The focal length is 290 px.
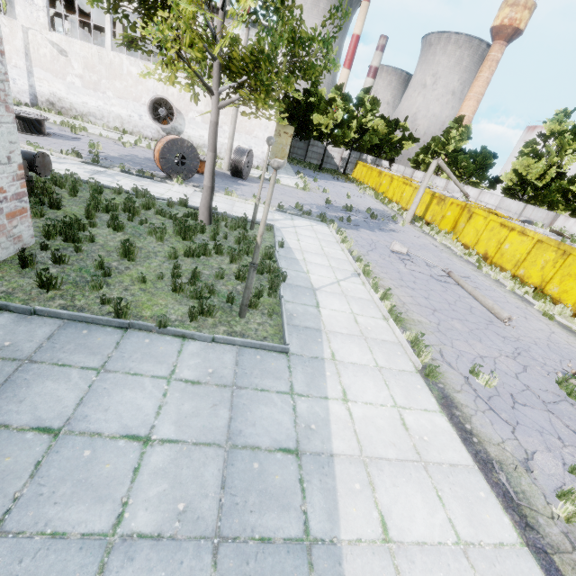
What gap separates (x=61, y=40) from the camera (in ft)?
68.3

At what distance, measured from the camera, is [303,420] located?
4.52m

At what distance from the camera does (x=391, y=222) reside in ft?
68.7

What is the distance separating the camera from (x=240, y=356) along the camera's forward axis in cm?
536

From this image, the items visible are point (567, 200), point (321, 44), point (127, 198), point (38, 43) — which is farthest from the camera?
point (567, 200)

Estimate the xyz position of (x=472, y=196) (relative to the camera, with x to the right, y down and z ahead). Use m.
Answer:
(19.05, -9.46, 29.81)

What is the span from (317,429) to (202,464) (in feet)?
5.73

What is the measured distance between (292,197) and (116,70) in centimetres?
1702

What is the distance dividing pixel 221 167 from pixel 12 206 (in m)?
18.1

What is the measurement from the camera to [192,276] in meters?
6.80

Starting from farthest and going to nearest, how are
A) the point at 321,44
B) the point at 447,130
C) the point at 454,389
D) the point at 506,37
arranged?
1. the point at 506,37
2. the point at 447,130
3. the point at 321,44
4. the point at 454,389

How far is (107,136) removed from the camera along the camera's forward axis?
20.5 meters

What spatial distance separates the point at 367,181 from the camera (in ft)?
126

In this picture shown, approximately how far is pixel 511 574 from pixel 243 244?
29.8ft

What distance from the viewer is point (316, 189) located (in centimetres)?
2544

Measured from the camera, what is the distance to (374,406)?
517 centimetres

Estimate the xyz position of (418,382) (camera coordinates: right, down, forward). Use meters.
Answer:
(2.77, 1.99, 6.09)

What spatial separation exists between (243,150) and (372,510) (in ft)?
65.1

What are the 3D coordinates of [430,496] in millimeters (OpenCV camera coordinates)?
(1981, 2894, 4000)

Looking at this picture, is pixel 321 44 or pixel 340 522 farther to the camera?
pixel 321 44

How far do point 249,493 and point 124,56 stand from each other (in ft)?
95.8

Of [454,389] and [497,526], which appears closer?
[497,526]

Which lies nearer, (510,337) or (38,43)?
(510,337)
